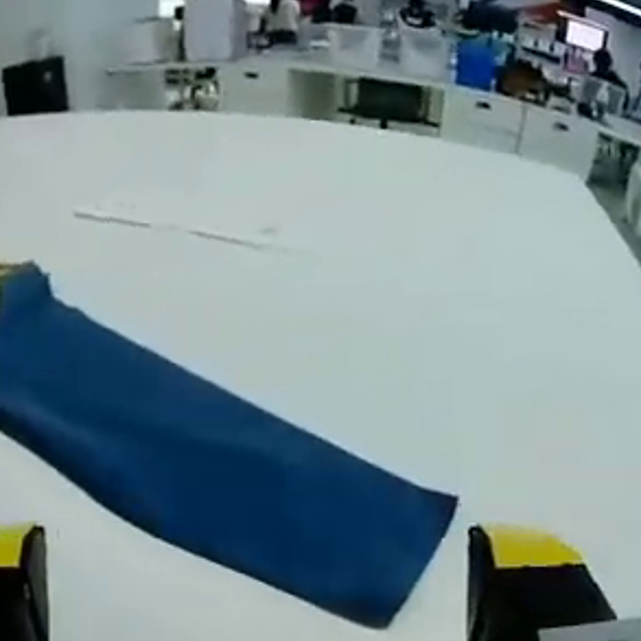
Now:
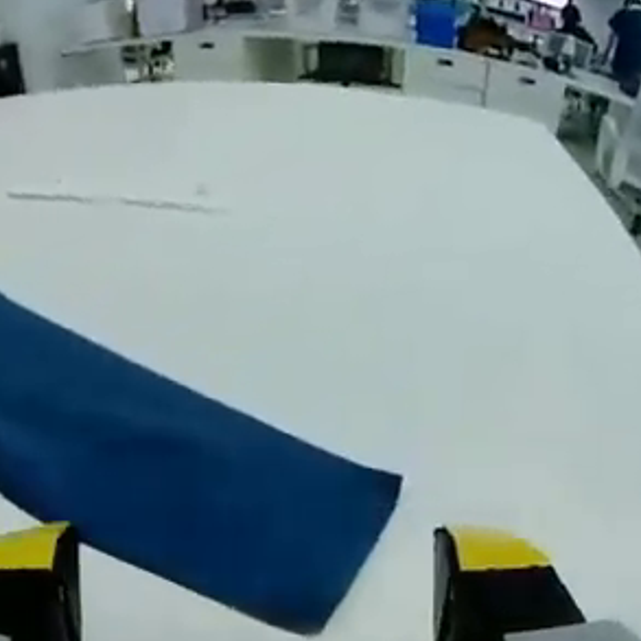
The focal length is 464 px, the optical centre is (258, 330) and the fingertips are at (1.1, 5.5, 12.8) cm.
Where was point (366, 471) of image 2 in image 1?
[425, 492]
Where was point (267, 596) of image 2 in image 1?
[342, 595]
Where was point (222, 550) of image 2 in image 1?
[301, 554]
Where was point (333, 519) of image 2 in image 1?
[396, 532]
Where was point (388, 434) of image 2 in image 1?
[436, 455]
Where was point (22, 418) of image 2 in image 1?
[110, 431]
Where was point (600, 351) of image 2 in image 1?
[621, 393]
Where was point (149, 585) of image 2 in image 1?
[235, 583]
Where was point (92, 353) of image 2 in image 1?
[174, 373]
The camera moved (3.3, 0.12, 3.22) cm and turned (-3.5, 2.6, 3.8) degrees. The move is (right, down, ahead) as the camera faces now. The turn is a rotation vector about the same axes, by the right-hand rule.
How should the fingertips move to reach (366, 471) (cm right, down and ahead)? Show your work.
Same point in image 1: (425, 492)
Lens distortion: too large to triangulate
Estimated depth ≈ 20.8 cm
Right of the camera ≈ 5.1 cm
Down from the camera ≈ 6.7 cm
Offset = (right, down, depth) - fingertips = (5.1, 6.7, 20.8) - (1.1, 5.5, 12.8) = (4.0, 1.2, 8.0) cm
Between the fingers? no
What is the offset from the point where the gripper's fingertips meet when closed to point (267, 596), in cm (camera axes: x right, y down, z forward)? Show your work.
Same point in image 1: (342, 595)
Lens distortion: too large to triangulate
Estimated depth ≈ 16.5 cm
Right of the camera ≈ 0.4 cm
Down from the camera ≈ 10.7 cm
Offset = (right, down, depth) - fingertips = (0.4, 10.7, 16.5) - (1.1, 5.5, 12.8) = (-0.7, 5.2, 3.7) cm
Between the fingers? no
